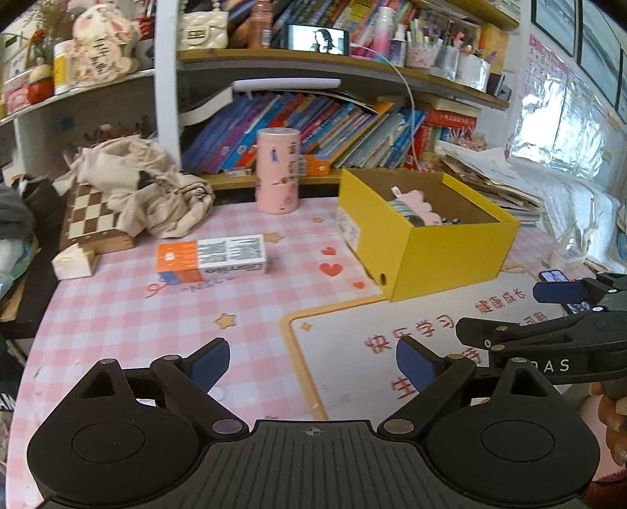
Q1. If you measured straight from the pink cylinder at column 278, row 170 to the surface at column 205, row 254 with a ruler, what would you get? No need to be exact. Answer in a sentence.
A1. The distance separating the pink cylinder at column 278, row 170 and the surface at column 205, row 254 is roughly 25 cm.

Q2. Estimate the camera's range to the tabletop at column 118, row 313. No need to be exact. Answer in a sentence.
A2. The distance between the camera and the tabletop at column 118, row 313 comes out to 33 cm.

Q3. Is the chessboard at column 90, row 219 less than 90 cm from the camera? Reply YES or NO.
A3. YES

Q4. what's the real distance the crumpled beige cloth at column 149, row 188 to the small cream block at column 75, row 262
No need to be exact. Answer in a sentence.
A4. Between the crumpled beige cloth at column 149, row 188 and the small cream block at column 75, row 262, the distance is 19 cm.

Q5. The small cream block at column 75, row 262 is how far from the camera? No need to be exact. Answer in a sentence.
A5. The range from the camera to the small cream block at column 75, row 262 is 36 cm.

